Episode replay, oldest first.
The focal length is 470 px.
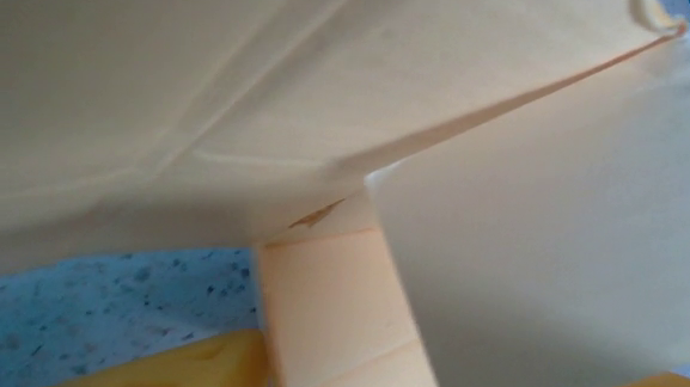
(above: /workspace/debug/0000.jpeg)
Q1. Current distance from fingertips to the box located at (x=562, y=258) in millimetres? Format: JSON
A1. {"estimate_mm": 45}

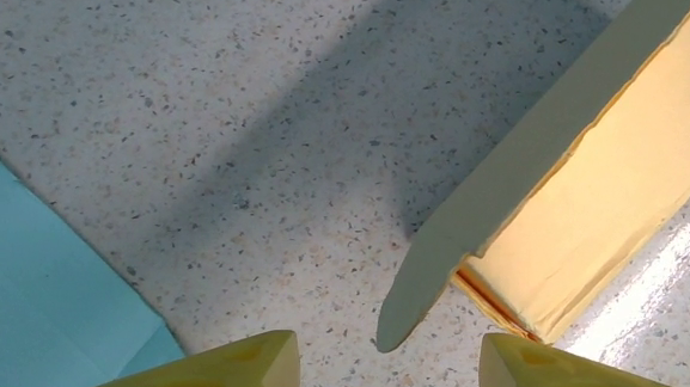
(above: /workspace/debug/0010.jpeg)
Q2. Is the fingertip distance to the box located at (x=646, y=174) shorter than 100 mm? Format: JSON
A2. {"estimate": true}

